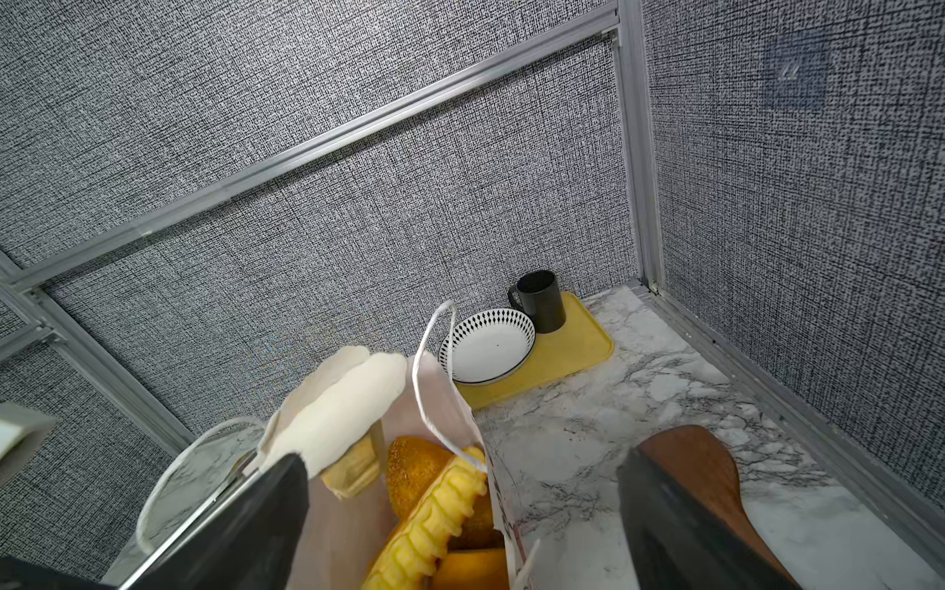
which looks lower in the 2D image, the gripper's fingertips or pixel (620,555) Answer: pixel (620,555)
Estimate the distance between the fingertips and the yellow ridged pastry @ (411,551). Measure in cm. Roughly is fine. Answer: about 23 centimetres
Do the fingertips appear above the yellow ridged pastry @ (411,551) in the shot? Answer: yes
